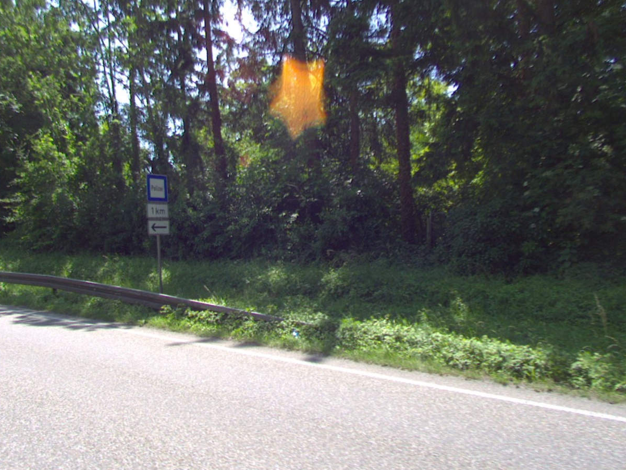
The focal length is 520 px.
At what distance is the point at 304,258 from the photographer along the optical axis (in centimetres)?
1380

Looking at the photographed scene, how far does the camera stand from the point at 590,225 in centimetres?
1063

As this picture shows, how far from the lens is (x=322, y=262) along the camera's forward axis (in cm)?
1358

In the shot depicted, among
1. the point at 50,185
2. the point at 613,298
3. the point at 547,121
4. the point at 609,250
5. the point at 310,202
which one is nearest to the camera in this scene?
the point at 613,298

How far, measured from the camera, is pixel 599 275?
10046 mm

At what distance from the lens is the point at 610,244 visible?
10462 millimetres

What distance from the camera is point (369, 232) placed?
13.2 metres

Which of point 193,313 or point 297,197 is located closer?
point 193,313

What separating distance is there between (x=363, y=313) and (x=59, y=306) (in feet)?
23.5

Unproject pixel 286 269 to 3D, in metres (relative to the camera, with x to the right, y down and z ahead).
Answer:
(-0.68, 0.83, 12.77)

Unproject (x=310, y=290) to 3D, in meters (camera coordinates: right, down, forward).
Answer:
(-0.08, 1.17, 11.44)

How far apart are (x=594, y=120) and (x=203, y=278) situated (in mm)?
9377

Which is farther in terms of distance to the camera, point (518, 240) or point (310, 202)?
point (310, 202)

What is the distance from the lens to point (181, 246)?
16122mm

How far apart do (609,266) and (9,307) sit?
13.5m

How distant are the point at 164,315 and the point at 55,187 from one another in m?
14.1

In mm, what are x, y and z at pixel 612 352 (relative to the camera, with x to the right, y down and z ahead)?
(3618, 1401, 6856)

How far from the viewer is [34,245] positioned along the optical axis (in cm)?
2000

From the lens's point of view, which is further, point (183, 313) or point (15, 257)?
point (15, 257)

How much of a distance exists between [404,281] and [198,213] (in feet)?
25.8

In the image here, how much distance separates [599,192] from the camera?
34.5 ft

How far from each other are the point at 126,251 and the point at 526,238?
44.7 feet

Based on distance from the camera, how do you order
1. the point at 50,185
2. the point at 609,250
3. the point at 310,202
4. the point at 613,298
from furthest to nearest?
1. the point at 50,185
2. the point at 310,202
3. the point at 609,250
4. the point at 613,298
